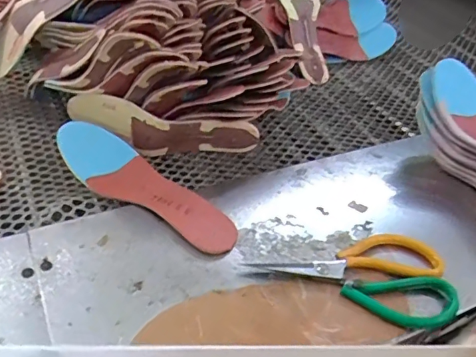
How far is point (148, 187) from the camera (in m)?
0.48
